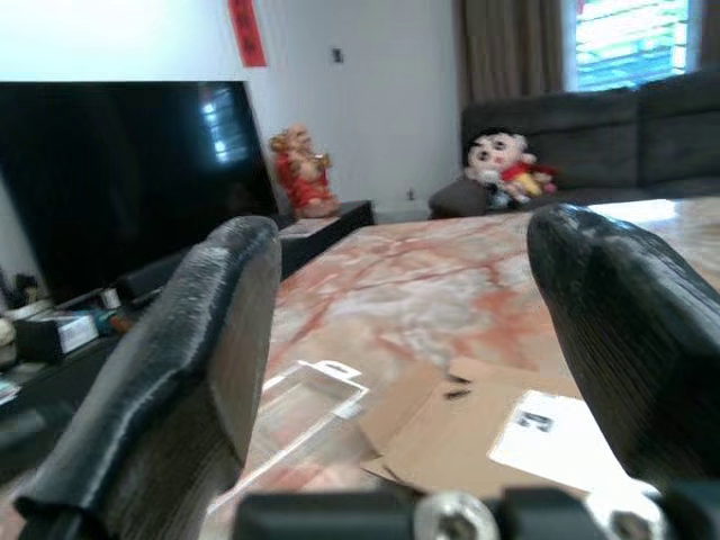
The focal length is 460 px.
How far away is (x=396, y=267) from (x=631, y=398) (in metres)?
0.673

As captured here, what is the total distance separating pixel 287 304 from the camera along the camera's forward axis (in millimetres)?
676

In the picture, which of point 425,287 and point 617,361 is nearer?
point 617,361

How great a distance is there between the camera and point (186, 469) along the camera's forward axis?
0.064 metres

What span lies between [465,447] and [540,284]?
245 mm

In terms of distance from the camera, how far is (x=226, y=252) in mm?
73

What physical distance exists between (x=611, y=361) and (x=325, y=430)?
1.102 ft

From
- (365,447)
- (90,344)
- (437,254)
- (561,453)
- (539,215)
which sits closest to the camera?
(539,215)

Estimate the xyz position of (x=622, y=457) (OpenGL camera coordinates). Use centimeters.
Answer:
(4.3, -3.1, -7.3)

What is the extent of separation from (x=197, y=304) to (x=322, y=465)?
0.312 meters

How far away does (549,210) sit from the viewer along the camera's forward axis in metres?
0.094

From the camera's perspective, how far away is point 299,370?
18.68 inches

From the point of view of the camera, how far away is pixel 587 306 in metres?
0.076

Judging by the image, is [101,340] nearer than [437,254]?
No

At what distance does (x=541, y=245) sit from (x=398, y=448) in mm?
267

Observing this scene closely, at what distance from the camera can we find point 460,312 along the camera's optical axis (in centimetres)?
53.5

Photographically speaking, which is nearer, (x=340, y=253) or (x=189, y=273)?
(x=189, y=273)

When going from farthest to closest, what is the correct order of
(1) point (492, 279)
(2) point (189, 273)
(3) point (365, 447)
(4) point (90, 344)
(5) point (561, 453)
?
(4) point (90, 344) > (1) point (492, 279) > (3) point (365, 447) > (5) point (561, 453) > (2) point (189, 273)

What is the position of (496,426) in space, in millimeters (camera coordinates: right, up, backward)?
(99, -116, -322)

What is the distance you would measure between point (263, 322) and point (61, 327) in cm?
120.1

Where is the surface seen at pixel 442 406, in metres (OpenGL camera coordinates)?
(0.068, -0.115, -0.363)

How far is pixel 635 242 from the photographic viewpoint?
0.231ft

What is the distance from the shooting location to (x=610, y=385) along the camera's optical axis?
2.86 inches
